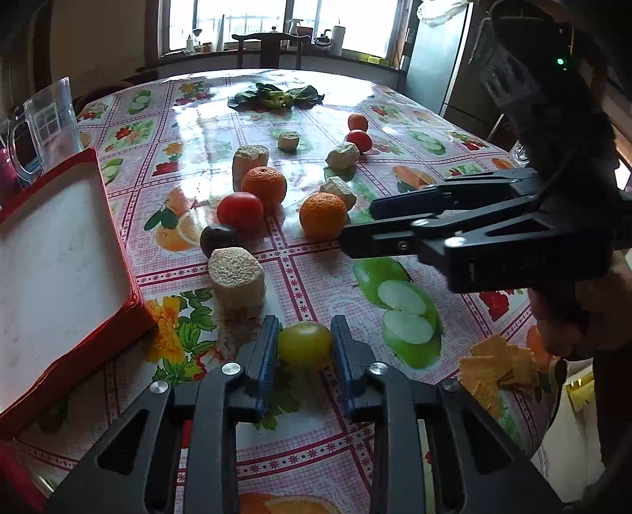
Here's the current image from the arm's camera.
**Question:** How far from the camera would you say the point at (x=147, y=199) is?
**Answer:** 7.5 in.

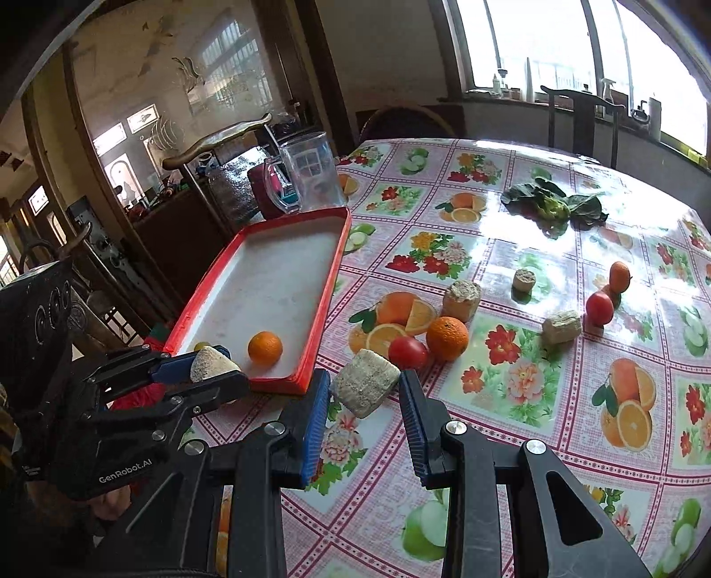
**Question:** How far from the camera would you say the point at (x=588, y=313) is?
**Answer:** 8.0 in.

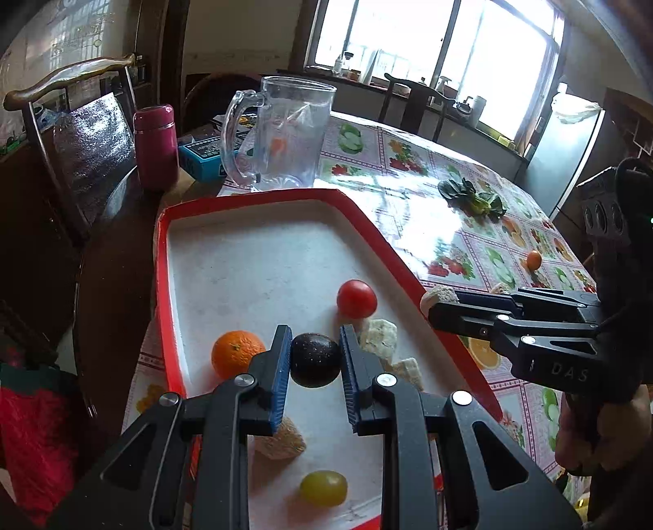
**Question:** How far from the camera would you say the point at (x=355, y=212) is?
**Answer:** 10.8 in.

